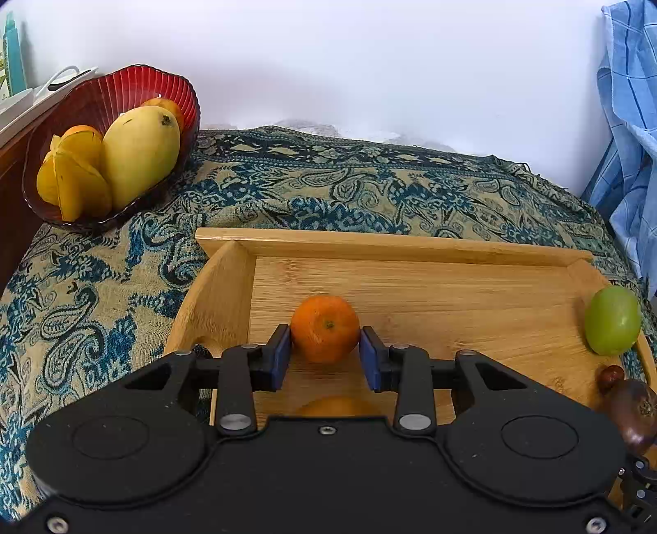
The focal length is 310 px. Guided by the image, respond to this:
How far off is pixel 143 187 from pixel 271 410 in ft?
0.694

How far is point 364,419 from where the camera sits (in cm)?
6.3

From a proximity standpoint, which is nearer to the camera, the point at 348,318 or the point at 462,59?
the point at 348,318

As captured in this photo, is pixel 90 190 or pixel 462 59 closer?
pixel 90 190

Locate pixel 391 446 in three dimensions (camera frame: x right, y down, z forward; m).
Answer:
(0.013, 0.038, 0.053)

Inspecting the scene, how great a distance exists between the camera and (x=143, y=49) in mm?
327

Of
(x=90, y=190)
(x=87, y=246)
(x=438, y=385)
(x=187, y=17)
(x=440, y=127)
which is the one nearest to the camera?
(x=438, y=385)

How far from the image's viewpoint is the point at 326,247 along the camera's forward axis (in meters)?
0.208

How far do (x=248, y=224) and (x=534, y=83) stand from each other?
523 mm

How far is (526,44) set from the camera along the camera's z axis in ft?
1.063

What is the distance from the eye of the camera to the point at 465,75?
0.384 metres

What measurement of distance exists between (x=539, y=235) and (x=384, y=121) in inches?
11.16

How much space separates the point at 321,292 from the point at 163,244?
0.121 metres

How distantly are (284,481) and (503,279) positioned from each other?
233mm

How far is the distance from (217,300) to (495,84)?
0.511m

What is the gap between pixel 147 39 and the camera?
1.038 feet

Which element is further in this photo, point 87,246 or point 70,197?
point 87,246

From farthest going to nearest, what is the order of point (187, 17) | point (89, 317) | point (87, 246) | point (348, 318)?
point (187, 17)
point (87, 246)
point (89, 317)
point (348, 318)

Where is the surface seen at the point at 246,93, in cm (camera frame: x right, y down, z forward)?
(-12.4, -25.3, 40.8)

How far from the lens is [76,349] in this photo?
149 mm

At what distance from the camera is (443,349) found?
17.7 cm

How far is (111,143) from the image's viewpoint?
0.199m

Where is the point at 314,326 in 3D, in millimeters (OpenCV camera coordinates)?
(-6, 30, 138)
